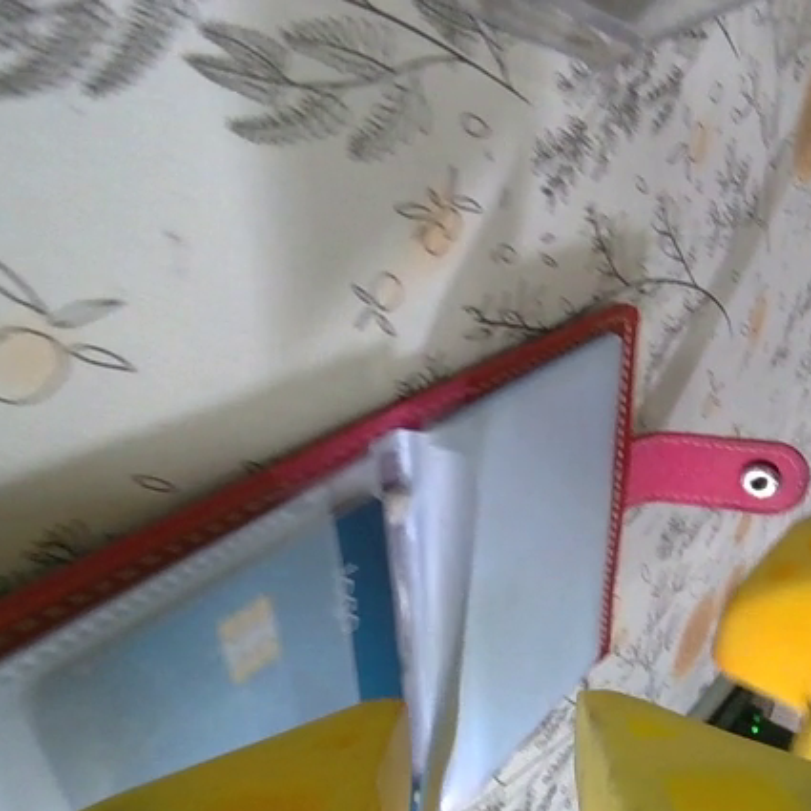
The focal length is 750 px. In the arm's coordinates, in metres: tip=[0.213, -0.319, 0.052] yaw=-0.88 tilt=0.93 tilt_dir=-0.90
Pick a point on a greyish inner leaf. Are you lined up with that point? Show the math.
Greyish inner leaf: pixel (420, 573)
Where the gripper would land if lowered vertically: (320, 634)
Gap right in the image: about 0.023 m
Gap up in the image: about -0.002 m
Image right, in the arm's axes = (cos(yaw), sin(yaw)) = (cos(-0.88), sin(-0.88)) = (0.637, -0.771)
Image up, in the arm's axes = (-sin(yaw), cos(yaw)) = (0.771, 0.637)
Move = gap right * image right + gap up * image up = 0.023 * (0.637, -0.771) + (-0.002) * (0.771, 0.637) = (0.013, -0.019) m
Goal = tip + move = (0.213, -0.319) + (0.013, -0.019) = (0.226, -0.338) m
Distance to move = sqrt(0.013^2 + (-0.019)^2) = 0.023 m
Lined up (within 0.02 m)? 0.023 >= 0.02, so no
